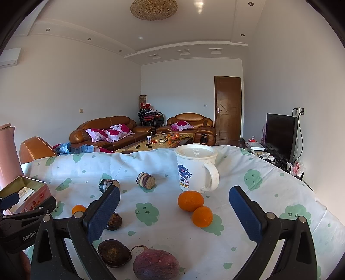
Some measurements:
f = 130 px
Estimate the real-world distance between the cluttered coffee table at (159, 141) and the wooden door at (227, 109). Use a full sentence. As the crow flies, the cluttered coffee table at (159, 141) to the wooden door at (227, 109) is 2.91 meters.
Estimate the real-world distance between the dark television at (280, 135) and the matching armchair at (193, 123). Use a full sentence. As the crow flies, the dark television at (280, 135) to the matching armchair at (193, 123) is 2.69 meters.
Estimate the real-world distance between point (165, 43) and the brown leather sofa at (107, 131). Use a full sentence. As the crow flies, point (165, 43) to the brown leather sofa at (107, 131) is 2.81 meters.
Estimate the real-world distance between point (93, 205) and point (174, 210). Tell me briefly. As the crow flies, point (93, 205) to point (174, 210) is 0.20 meters.
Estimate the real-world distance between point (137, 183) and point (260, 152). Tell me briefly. As the crow flies, point (137, 183) to point (260, 152) is 1.69 meters.
